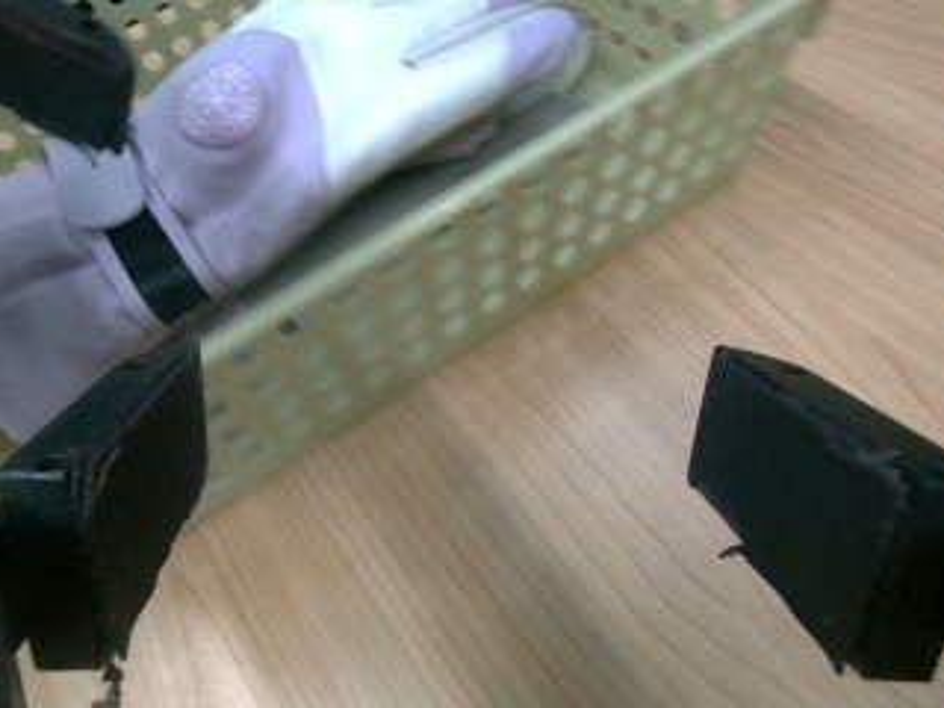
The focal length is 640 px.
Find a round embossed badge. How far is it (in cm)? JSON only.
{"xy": [222, 95], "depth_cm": 20.4}
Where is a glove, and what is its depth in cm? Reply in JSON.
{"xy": [107, 240], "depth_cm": 18.8}
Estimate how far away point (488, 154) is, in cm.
23.7
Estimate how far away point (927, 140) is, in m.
0.238
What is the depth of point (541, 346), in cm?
22.3
